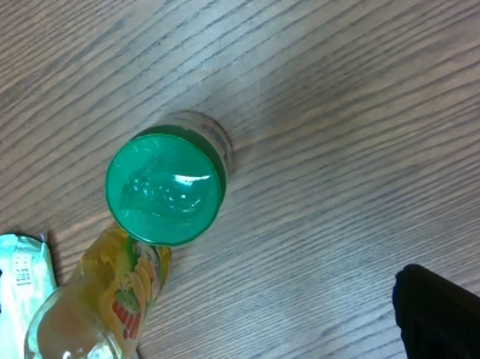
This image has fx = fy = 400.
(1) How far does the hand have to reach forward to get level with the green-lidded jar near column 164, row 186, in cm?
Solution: 11.1cm
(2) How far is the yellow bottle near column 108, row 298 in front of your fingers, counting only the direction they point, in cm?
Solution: 9.5cm
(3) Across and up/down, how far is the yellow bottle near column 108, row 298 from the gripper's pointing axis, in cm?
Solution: left by 5.7cm and down by 10.7cm
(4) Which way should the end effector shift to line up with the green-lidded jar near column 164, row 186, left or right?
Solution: left
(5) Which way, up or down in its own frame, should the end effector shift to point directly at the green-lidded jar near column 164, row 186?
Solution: down
